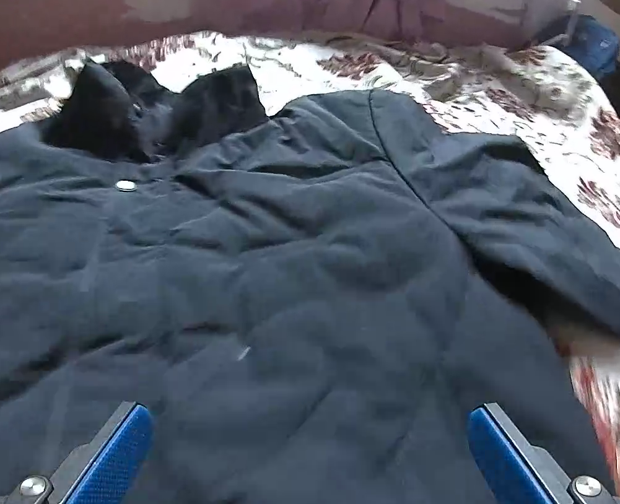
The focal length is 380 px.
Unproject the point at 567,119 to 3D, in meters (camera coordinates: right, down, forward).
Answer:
(0.698, -0.387, 0.827)

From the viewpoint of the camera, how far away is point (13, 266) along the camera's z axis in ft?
0.698

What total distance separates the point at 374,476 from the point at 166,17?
47.17 inches

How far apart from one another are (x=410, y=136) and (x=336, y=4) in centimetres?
88.9

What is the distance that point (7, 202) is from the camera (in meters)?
0.246

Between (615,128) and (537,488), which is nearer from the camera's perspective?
(537,488)

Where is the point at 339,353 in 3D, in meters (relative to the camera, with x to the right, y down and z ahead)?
(0.016, 0.054, 0.200)

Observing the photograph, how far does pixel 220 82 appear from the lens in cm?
38.5

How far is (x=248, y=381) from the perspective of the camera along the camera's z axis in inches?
7.47

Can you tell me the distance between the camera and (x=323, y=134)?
1.111 ft

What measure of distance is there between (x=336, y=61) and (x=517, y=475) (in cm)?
87.1

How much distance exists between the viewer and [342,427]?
168 millimetres

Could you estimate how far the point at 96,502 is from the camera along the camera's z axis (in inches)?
2.54

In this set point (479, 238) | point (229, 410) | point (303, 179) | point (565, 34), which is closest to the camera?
point (229, 410)

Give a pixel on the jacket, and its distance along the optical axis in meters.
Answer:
(193, 299), 0.230 meters

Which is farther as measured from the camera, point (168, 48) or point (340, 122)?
point (168, 48)

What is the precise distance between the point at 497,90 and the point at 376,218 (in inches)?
35.16

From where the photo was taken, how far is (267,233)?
0.271 metres
